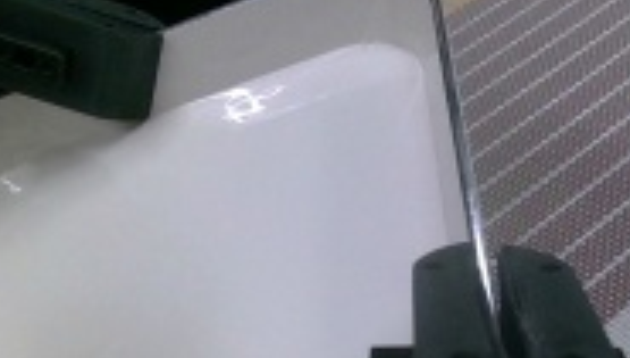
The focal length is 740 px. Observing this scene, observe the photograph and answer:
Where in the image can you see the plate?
[161,329]

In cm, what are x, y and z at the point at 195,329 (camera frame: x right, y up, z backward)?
(-2.6, -3.3, -16.4)

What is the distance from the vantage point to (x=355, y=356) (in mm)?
135

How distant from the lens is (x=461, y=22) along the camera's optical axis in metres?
0.30

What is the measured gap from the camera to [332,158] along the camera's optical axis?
6.83 inches

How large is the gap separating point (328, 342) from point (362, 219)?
0.101ft

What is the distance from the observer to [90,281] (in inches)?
7.38

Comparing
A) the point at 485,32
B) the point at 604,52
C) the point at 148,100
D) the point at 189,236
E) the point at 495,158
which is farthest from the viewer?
the point at 485,32

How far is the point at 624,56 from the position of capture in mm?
250

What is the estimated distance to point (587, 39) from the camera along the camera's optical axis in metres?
0.27

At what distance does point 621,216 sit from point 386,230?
0.271 ft

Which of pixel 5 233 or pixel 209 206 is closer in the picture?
pixel 209 206

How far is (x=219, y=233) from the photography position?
0.18 meters

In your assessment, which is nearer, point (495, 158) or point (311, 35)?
point (311, 35)

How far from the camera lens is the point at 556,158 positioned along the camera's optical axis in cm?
22.5

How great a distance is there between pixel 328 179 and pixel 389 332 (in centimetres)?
4.7

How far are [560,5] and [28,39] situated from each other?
0.19m

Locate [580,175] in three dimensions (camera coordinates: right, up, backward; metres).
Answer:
(0.080, 0.001, -0.215)
